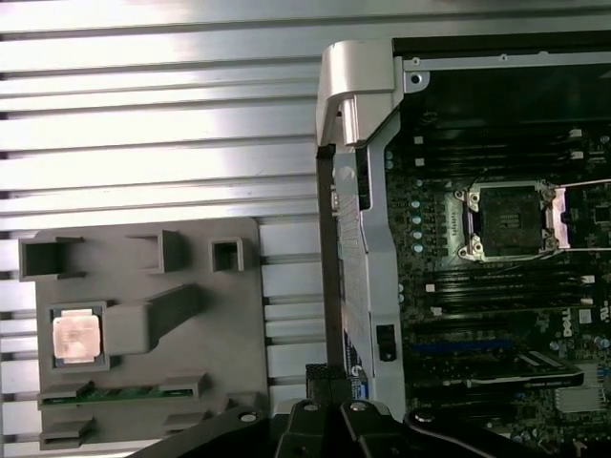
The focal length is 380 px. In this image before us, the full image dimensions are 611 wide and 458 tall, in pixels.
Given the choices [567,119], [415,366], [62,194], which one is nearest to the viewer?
[415,366]

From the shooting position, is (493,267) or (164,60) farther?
(164,60)

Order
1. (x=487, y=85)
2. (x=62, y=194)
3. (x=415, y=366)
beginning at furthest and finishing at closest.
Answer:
(x=62, y=194) → (x=415, y=366) → (x=487, y=85)

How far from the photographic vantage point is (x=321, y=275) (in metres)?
0.374

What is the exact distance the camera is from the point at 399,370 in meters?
0.204

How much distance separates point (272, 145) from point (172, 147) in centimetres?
10.0

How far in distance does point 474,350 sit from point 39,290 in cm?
41.3

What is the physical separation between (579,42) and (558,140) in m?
0.170

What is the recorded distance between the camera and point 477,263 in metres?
0.356

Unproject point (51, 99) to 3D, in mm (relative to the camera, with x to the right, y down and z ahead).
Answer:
(-254, -134, 377)

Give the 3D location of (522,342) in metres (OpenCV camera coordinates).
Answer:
(0.207, 0.103, 0.355)

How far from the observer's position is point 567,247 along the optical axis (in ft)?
1.129

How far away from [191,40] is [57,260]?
0.836 ft

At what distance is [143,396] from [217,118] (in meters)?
0.272

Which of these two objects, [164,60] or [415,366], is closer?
[415,366]

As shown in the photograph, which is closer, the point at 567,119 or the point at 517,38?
the point at 517,38

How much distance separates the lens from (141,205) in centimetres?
37.5

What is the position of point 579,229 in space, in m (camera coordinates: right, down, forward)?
(0.265, -0.003, 0.359)

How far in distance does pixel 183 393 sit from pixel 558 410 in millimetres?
351

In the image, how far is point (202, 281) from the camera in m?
0.368

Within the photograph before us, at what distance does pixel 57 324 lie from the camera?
348 millimetres

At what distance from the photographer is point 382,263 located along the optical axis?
0.205 metres

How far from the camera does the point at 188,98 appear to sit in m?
0.378
